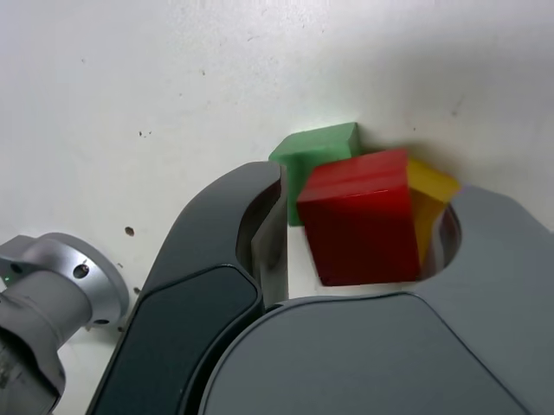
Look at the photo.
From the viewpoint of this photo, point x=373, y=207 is 4.7in away.
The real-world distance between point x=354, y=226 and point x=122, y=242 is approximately 9.0in.
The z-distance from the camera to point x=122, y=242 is 11.3in.
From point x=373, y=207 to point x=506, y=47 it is 4.0in.
